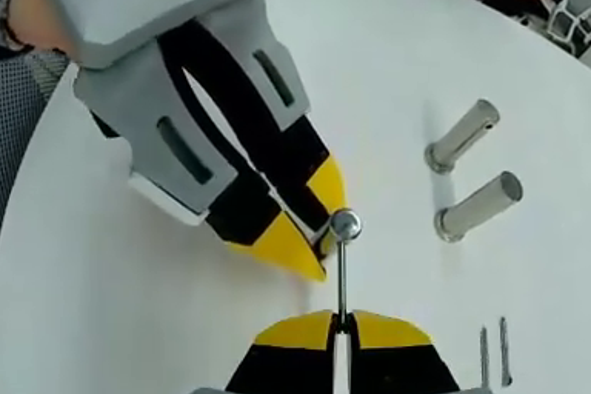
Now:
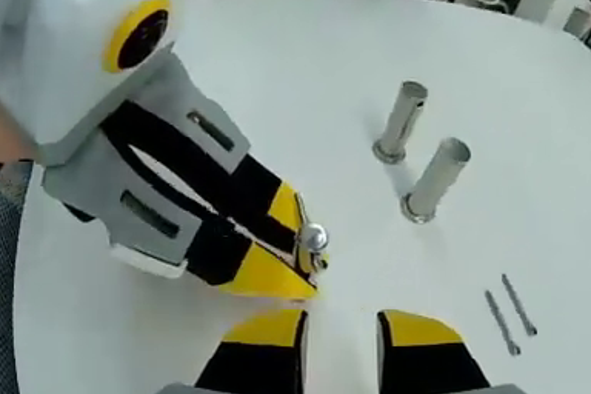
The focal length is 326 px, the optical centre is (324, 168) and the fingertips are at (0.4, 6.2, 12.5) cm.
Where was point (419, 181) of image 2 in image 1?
[463, 202]
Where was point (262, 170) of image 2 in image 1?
[314, 136]
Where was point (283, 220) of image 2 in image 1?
[321, 197]
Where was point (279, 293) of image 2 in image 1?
[291, 267]
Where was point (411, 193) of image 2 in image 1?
[449, 209]
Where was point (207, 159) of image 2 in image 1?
[262, 107]
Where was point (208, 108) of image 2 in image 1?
[277, 53]
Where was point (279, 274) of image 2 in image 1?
[297, 249]
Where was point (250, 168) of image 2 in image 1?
[302, 130]
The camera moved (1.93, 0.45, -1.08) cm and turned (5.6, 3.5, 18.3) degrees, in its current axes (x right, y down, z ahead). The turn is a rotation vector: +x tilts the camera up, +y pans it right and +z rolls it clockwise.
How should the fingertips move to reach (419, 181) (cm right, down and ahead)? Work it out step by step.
Match in image 1: (463, 202)
Lens distortion: too large to triangulate
Estimated depth ≈ 20.7 cm
Right of the camera ≈ 6.2 cm
Down from the camera ≈ 0.9 cm
From the fingertips = (right, down, depth) - fingertips = (6.2, 0.9, 20.7) - (0.4, 6.2, 12.5) = (5.8, -5.3, 8.2) cm
Between the fingers? no
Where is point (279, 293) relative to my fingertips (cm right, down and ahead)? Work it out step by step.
Match in image 1: (291, 267)
Lens distortion: too large to triangulate
Estimated depth ≈ 13.3 cm
Right of the camera ≈ -1.9 cm
Down from the camera ≈ 5.4 cm
From the fingertips = (right, down, depth) - fingertips = (-1.9, 5.4, 13.3) - (0.4, 6.2, 12.5) = (-2.3, -0.8, 0.8) cm
Between the fingers? maybe
